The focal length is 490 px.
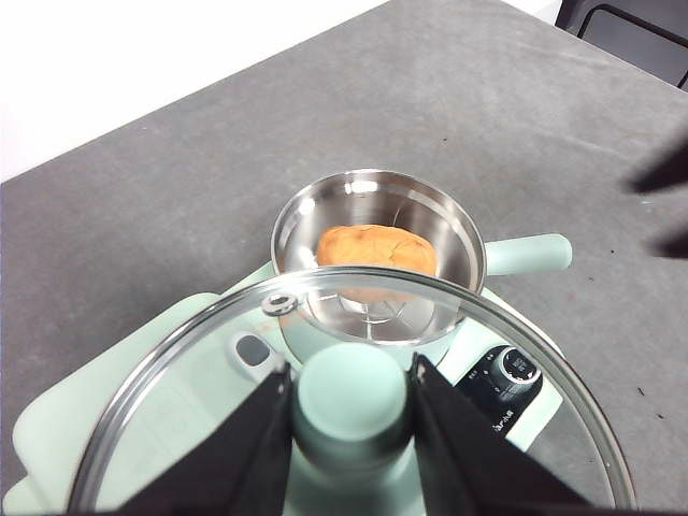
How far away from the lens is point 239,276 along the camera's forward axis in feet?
1.618

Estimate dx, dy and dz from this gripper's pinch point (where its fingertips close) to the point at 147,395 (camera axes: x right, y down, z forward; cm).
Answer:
(-6.7, 1.5, 3.5)

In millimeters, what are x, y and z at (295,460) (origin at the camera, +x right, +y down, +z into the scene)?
(-13, 47, 113)

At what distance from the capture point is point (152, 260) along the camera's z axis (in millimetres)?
495

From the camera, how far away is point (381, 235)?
374 mm

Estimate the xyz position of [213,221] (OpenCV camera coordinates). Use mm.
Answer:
(-151, -39, 531)

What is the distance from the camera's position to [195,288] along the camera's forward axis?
1.576 ft

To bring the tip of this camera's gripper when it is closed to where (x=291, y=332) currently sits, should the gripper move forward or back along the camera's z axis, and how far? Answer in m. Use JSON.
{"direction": "forward", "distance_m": 0.060}

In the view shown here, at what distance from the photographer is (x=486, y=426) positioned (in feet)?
0.285

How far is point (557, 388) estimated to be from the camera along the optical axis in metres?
0.159

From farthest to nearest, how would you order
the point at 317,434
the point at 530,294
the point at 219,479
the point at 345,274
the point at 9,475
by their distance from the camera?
1. the point at 530,294
2. the point at 9,475
3. the point at 345,274
4. the point at 317,434
5. the point at 219,479

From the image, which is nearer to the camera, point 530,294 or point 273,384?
point 273,384

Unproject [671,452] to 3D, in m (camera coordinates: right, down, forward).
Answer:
(0.276, 0.168, 0.422)

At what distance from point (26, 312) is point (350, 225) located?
313 mm

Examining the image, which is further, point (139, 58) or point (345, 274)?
point (139, 58)

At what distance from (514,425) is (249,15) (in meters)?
0.589

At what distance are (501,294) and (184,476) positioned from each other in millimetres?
467

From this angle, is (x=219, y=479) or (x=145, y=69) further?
(x=145, y=69)

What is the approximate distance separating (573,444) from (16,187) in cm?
61.7

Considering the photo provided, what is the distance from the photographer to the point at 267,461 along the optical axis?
0.301 feet

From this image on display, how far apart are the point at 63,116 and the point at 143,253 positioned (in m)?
0.198

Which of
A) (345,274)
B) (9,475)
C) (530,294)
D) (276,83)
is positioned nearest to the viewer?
(345,274)

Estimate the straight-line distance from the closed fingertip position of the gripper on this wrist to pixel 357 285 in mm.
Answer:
69

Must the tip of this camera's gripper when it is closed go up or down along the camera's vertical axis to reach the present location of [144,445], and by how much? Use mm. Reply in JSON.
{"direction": "down", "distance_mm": 83}

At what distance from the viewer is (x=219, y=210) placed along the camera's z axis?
0.542 meters

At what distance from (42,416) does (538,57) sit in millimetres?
783

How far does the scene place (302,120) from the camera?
0.639 metres
